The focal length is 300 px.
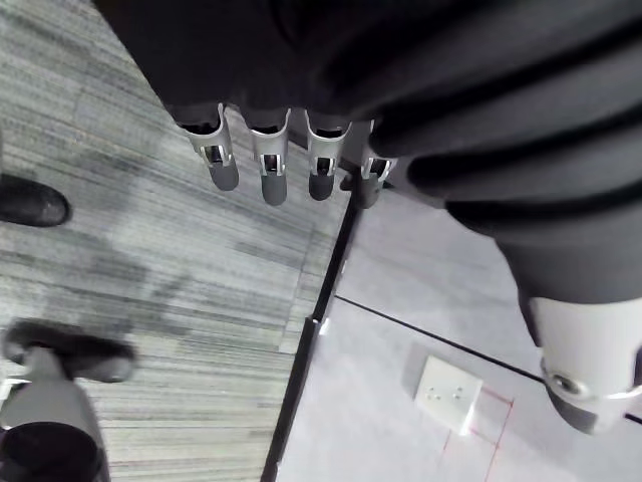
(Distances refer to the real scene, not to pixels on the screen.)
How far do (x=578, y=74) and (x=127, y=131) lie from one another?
622 millimetres

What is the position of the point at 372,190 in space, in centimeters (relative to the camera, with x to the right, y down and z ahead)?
(1.9, -2.5, 13.0)

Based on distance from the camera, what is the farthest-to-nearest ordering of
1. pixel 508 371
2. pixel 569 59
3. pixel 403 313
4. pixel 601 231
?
pixel 403 313, pixel 508 371, pixel 601 231, pixel 569 59

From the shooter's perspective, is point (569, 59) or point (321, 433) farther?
point (321, 433)

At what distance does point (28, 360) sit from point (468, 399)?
663mm

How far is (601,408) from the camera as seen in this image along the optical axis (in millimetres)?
118

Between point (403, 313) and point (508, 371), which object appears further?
point (403, 313)

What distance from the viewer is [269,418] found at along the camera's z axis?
0.749 meters

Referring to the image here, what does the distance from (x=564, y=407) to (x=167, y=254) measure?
1.981 feet

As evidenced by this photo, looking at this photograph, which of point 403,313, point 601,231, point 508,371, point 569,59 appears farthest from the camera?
point 403,313

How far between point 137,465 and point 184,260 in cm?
43.3

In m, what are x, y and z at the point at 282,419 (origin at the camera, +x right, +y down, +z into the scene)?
(-0.113, 0.417, 0.730)

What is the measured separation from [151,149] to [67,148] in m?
0.118

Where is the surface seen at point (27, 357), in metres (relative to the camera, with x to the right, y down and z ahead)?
(-0.478, 0.175, 0.468)

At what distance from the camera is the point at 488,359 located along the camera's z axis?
0.397m

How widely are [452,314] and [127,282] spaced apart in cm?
55.8

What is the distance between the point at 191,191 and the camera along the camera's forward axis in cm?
57.6

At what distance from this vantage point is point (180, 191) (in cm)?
56.5

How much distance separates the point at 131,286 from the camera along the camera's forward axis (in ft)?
1.799

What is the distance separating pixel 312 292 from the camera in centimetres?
75.3

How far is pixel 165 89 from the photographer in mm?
60

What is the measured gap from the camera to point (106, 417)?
56.1 centimetres

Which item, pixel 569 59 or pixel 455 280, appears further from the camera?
pixel 455 280
